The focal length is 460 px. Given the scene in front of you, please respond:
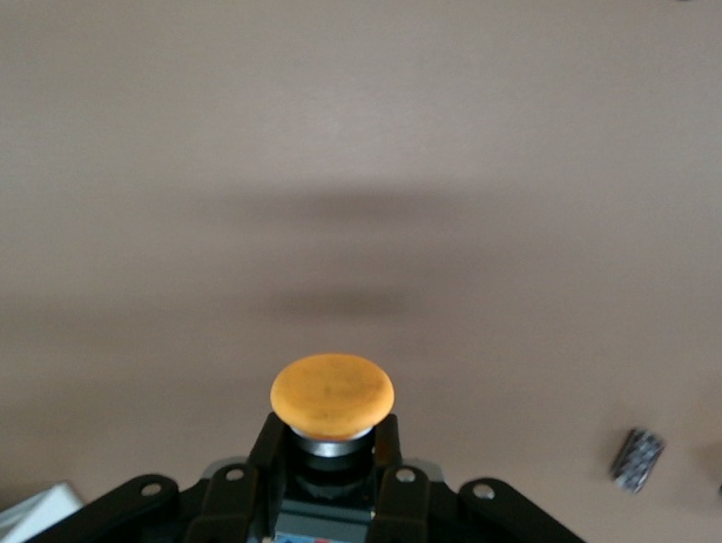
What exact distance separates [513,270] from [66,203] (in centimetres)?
43.6

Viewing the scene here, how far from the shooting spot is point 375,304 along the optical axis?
45.6 centimetres

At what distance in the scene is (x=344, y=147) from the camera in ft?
1.37

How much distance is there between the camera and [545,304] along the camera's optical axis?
0.46 metres

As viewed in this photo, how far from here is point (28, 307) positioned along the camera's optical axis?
1.501 feet

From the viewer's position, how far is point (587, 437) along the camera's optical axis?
493 mm

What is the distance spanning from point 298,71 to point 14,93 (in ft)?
0.84

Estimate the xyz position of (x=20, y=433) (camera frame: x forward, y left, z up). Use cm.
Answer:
(49.2, 37.2, -17.6)

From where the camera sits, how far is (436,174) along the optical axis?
0.42 meters

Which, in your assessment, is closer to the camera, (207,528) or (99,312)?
(207,528)

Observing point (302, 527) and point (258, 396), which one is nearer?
point (302, 527)

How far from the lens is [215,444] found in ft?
1.62

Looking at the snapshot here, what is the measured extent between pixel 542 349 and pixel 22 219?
0.53m

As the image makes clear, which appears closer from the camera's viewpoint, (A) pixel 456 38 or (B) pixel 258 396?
(A) pixel 456 38

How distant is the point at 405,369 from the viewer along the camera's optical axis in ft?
1.55

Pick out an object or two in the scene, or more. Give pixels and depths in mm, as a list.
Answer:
- cap (332, 394): 141 mm

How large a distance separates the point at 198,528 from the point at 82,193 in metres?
0.43

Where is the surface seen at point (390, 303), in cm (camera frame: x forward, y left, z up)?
(45.5, -3.0, -3.2)
